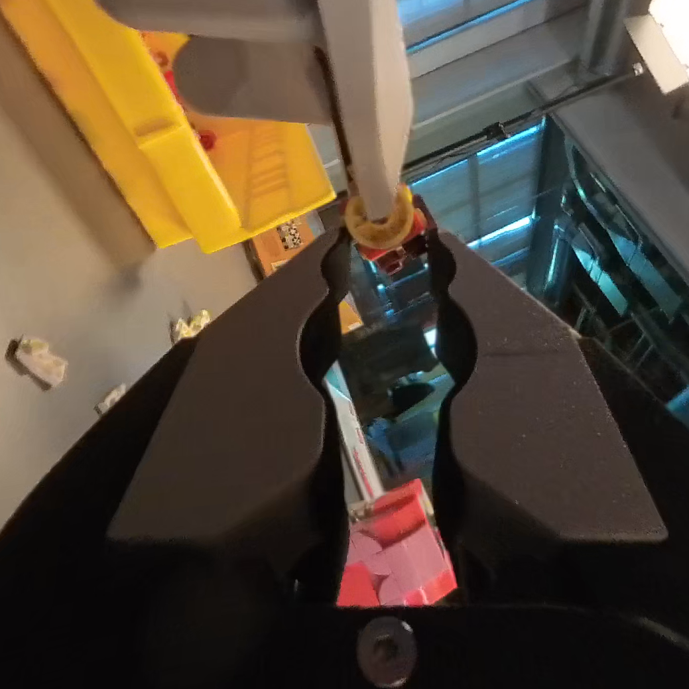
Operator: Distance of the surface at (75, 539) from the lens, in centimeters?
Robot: 7.0 centimeters.
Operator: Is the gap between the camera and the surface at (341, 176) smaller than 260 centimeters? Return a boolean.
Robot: False
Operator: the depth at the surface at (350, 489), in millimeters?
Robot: 534 millimeters.
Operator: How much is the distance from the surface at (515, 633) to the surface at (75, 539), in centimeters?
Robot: 5.1 centimeters.
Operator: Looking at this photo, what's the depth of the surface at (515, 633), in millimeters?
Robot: 54 millimeters.
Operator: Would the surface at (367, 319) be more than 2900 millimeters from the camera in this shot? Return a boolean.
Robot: True
